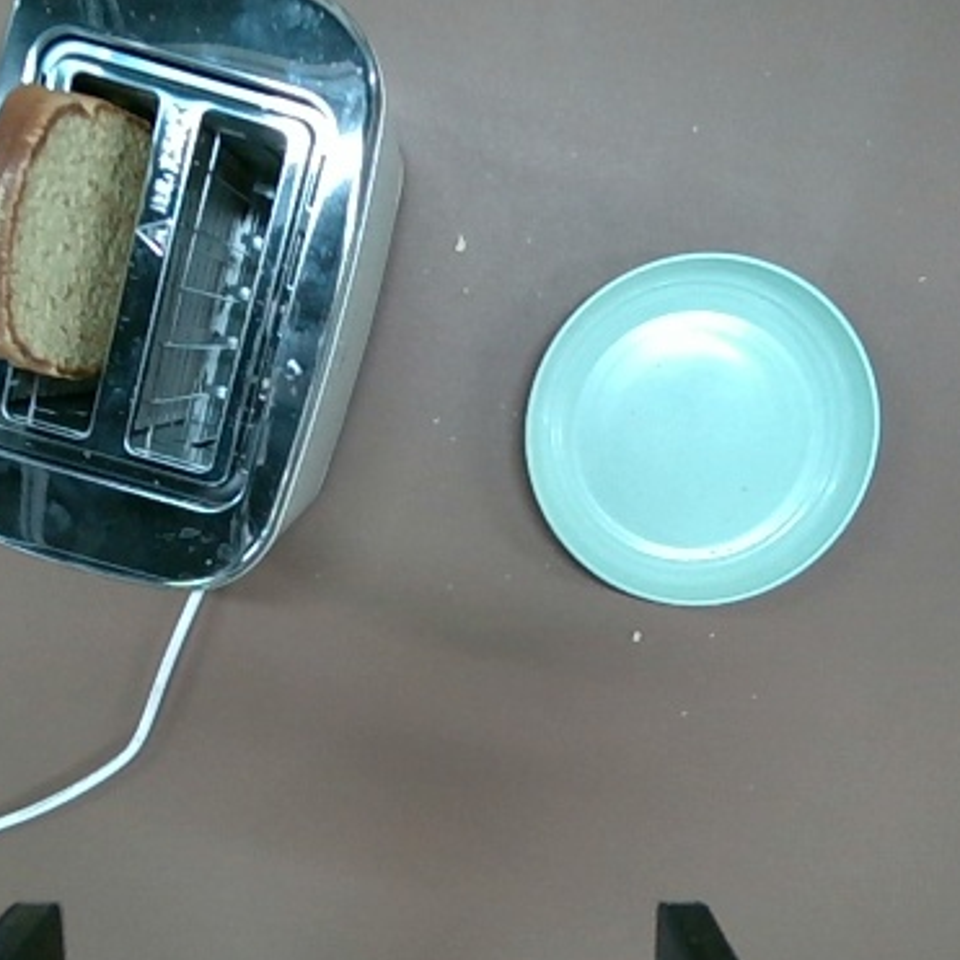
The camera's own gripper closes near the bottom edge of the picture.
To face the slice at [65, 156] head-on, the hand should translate 4.9 inches to the left and 7.3 inches up.
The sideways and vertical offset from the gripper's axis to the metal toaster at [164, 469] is 3.9 inches to the left and 2.8 inches up.
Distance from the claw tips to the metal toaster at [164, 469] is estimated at 11.3 inches.
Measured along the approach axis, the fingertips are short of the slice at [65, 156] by 8.6 inches.
